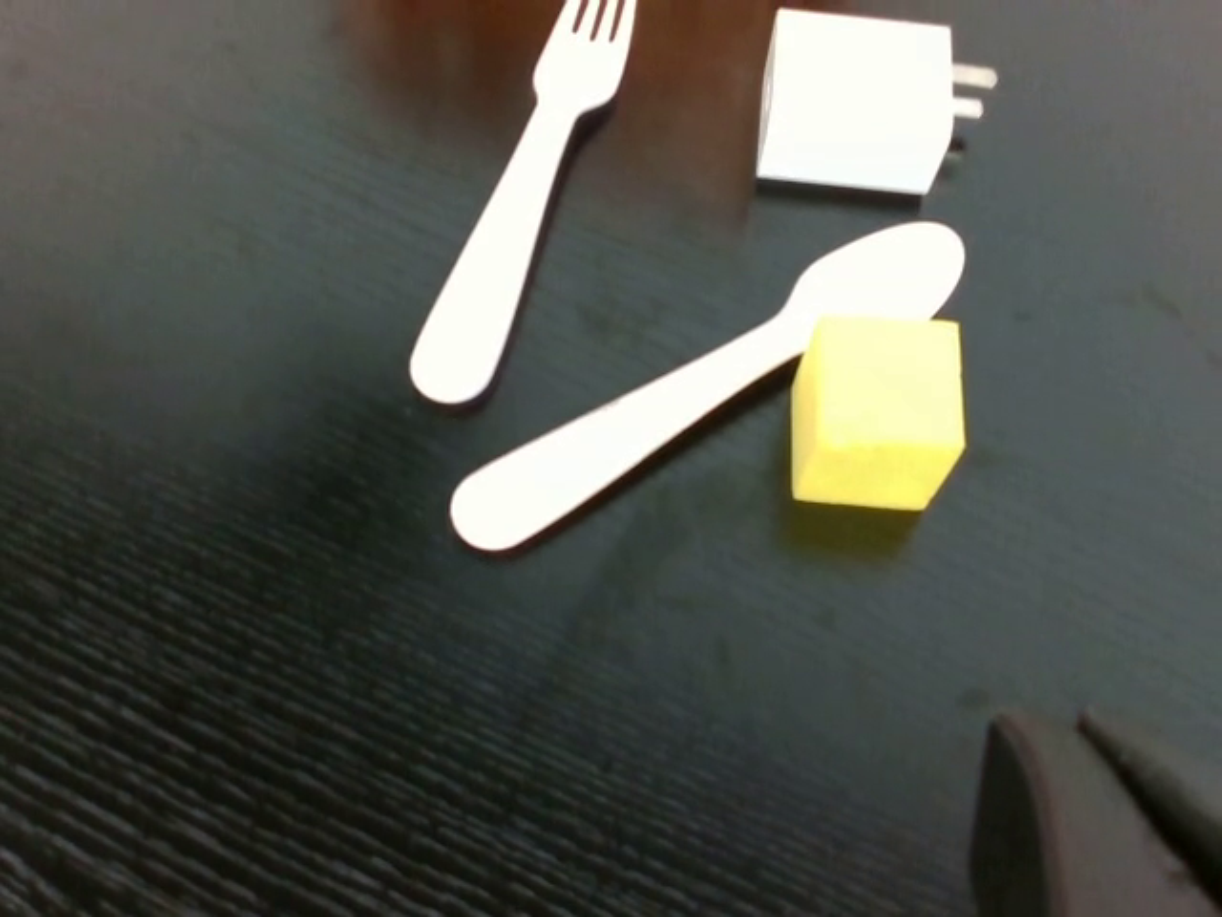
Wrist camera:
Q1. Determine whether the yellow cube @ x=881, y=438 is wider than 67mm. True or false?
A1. false

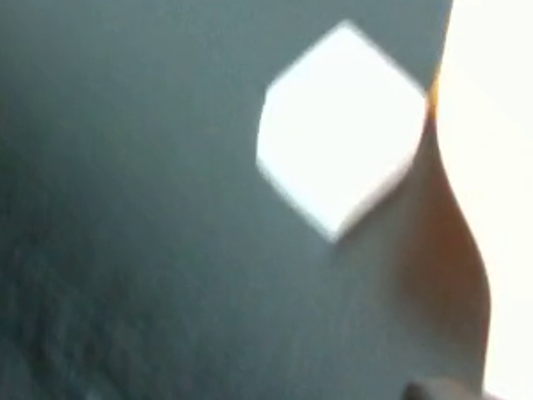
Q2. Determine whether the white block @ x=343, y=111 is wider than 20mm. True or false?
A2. true

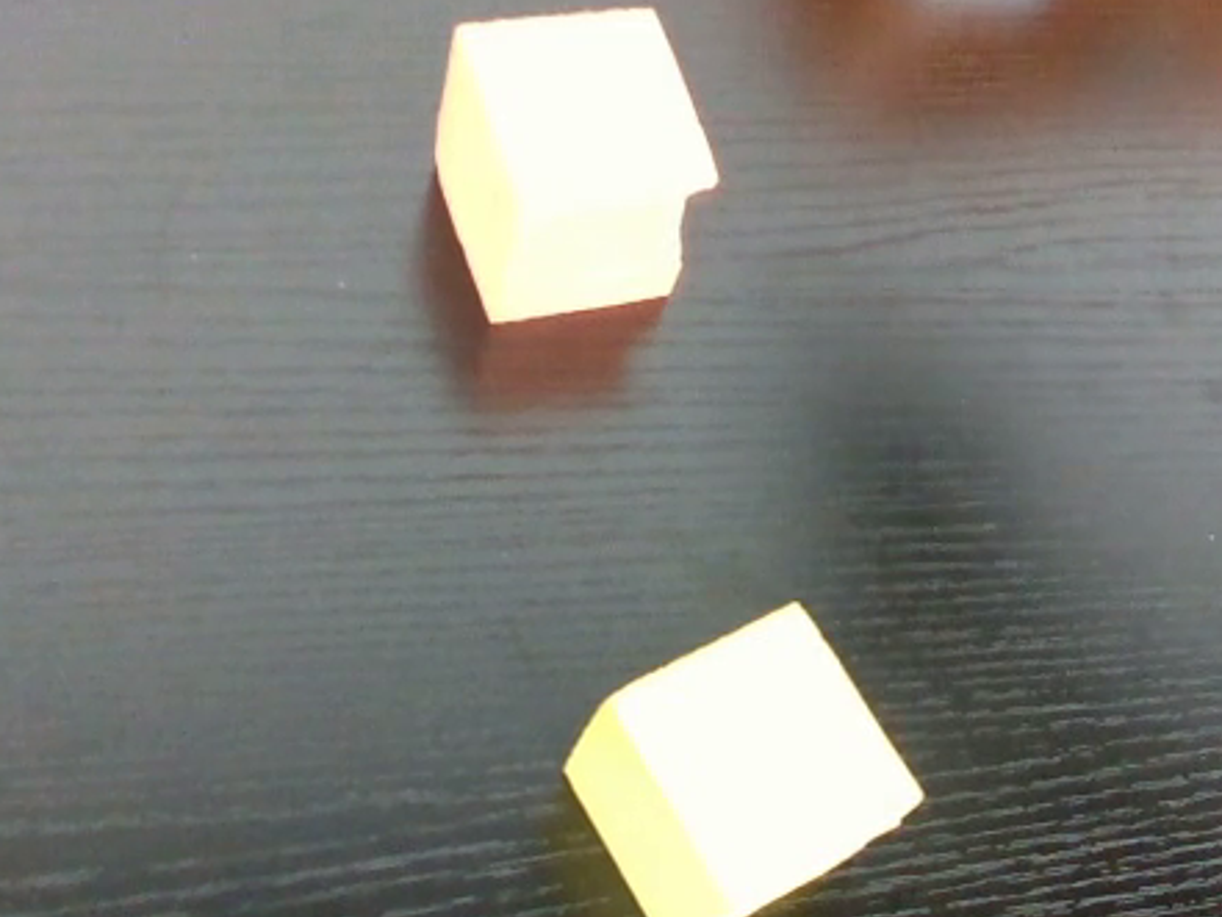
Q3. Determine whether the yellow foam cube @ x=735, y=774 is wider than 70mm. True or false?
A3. false

